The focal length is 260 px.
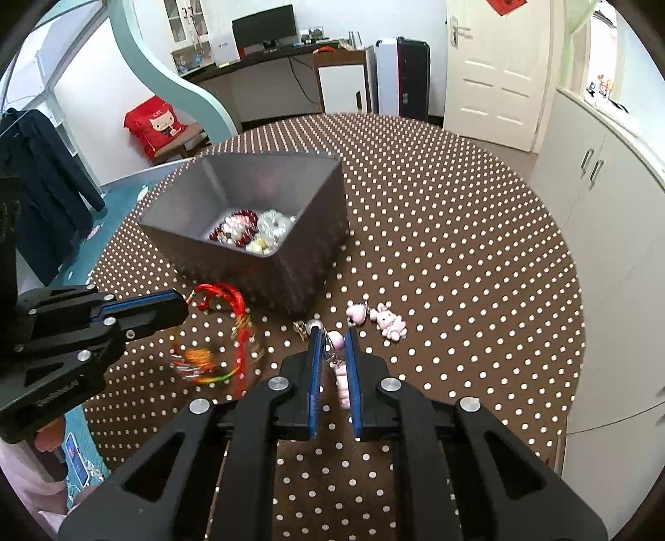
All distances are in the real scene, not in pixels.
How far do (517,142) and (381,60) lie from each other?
1315 millimetres

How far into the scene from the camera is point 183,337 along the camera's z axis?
0.170m

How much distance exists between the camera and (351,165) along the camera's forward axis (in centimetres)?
27.3

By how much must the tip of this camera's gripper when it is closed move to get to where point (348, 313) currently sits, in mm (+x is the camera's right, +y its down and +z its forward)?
(9, -10, 29)

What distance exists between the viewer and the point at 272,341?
16.1 centimetres

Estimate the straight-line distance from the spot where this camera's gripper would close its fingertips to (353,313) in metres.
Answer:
0.032

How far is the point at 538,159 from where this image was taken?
2.720 feet

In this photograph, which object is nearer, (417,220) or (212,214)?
(417,220)

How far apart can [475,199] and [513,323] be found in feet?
0.429

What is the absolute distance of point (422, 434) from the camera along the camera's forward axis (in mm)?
56

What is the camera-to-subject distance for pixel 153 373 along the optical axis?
0.152 meters

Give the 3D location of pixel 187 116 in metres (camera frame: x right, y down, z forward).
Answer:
(-1.089, -1.158, 1.433)

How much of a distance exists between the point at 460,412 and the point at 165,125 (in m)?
1.988

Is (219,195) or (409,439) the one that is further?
(219,195)

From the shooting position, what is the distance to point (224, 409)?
0.070 meters

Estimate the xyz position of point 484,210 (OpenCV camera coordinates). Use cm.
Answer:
(14.3, -5.7, 20.7)

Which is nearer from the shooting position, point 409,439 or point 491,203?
point 409,439

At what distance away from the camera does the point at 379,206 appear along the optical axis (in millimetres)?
224

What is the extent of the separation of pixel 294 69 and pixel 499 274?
223.2 centimetres

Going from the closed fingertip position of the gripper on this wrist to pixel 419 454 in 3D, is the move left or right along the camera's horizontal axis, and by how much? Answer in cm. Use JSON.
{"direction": "right", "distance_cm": 2.0}

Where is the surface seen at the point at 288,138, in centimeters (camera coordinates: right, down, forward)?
(-6.7, -19.9, 34.5)

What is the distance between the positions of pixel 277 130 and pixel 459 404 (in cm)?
43.6

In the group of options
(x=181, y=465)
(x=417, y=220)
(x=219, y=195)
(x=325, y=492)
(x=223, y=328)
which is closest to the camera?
(x=181, y=465)

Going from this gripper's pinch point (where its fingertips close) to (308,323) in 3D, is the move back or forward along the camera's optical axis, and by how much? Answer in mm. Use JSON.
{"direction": "forward", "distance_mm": 31}

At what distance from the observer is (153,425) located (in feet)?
0.414

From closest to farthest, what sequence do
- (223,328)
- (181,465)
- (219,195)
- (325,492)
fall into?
(181,465)
(325,492)
(223,328)
(219,195)

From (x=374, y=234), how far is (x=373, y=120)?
251 millimetres
